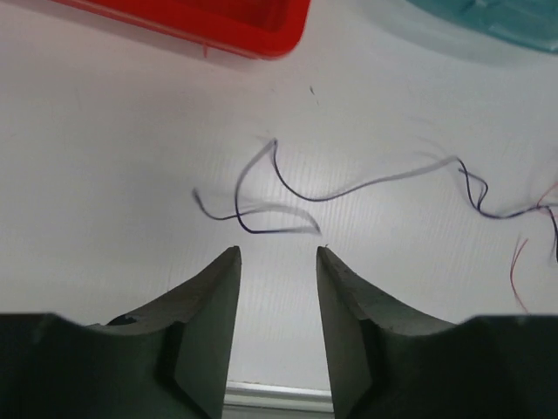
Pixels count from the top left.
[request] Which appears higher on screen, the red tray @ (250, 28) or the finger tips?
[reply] The red tray @ (250, 28)
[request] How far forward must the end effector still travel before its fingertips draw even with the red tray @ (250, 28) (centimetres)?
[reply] Roughly 13.6 centimetres
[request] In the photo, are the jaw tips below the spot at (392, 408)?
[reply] No
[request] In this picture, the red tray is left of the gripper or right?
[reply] Left
